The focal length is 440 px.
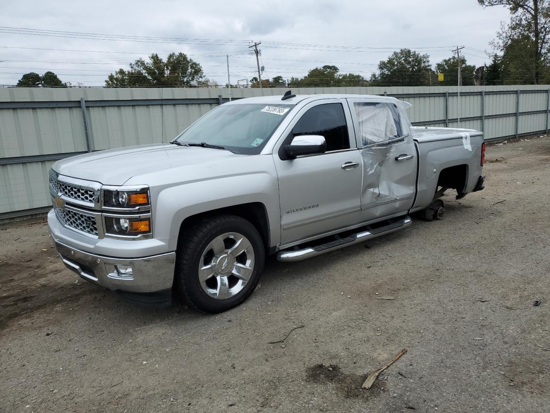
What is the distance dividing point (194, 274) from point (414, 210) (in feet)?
11.6

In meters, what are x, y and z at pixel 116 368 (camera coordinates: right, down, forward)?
(-1.15, 1.18, 3.17)

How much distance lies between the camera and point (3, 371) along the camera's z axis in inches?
126

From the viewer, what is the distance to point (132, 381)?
3.01m

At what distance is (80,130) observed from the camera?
9117mm

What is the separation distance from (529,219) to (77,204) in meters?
6.22

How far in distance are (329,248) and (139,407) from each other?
2.49 meters

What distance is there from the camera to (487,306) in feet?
12.6

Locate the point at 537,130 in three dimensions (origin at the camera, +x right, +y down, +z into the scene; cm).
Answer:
(1322, -384, 2192)

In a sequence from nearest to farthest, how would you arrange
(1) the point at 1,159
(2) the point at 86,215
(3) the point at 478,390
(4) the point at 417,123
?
(3) the point at 478,390, (2) the point at 86,215, (1) the point at 1,159, (4) the point at 417,123

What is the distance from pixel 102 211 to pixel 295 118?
2088mm

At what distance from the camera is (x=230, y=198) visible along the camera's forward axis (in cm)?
373

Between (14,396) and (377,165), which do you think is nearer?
(14,396)

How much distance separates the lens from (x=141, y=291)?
3.40 metres

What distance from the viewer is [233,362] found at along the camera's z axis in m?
3.17

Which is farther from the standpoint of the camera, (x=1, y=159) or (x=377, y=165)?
(x=1, y=159)

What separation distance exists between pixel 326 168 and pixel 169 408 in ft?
8.91

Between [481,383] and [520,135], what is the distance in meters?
21.4

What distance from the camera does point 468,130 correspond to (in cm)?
680

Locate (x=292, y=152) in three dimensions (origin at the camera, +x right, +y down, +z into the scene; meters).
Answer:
(0.16, -0.51, 4.11)

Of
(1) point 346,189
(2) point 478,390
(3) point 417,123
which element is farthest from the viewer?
(3) point 417,123

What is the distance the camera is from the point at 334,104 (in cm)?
486

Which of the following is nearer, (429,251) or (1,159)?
(429,251)
